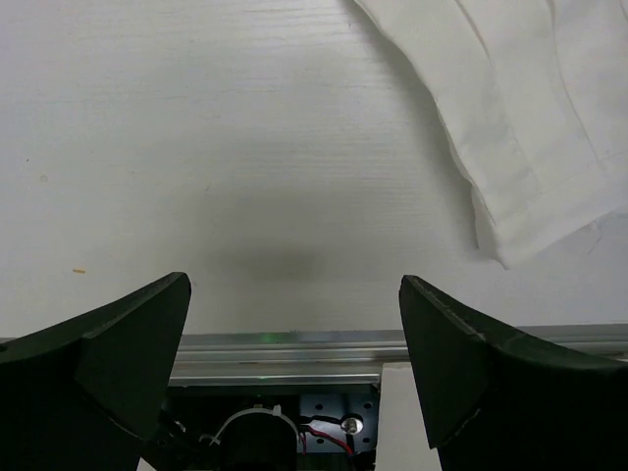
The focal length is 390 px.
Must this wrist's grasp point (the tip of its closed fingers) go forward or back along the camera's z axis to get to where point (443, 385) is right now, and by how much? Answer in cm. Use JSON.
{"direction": "back", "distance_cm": 4.7}

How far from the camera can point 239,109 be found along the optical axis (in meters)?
0.234

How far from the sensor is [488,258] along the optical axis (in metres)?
0.271

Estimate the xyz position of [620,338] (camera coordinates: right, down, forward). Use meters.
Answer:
(0.246, 0.078, 0.299)

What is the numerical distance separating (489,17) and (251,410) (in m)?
0.311

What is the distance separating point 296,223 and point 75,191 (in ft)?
0.495

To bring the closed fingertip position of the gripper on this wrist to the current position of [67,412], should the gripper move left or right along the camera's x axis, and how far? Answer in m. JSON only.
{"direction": "left", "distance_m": 0.043}

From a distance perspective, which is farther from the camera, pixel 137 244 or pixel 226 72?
pixel 137 244

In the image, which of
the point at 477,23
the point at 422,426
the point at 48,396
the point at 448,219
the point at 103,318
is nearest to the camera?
the point at 48,396

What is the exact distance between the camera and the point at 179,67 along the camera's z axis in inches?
8.87

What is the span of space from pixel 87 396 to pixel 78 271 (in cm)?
23.2

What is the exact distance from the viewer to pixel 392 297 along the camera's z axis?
28.5 cm

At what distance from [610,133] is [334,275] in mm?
187

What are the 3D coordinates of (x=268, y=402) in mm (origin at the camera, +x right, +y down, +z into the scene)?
(-31, 134, 314)

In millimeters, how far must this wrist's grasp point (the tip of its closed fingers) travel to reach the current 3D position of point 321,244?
121

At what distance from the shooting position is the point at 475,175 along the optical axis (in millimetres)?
215

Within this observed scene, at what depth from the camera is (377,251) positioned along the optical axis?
0.270 meters

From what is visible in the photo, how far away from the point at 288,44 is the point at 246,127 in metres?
0.053

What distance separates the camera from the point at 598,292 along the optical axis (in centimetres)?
28.1

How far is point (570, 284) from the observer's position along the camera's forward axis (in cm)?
27.8

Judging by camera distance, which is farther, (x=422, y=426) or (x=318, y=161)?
(x=422, y=426)

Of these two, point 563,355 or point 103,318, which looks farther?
point 103,318

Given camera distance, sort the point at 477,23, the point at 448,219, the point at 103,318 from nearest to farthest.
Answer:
the point at 103,318 → the point at 477,23 → the point at 448,219

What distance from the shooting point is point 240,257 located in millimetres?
274

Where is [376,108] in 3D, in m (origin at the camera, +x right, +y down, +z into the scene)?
(0.042, -0.079, 0.233)

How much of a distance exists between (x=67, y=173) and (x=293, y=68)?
16.3cm

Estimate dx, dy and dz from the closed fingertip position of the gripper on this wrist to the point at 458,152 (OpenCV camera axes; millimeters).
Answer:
(89, -64, 61)
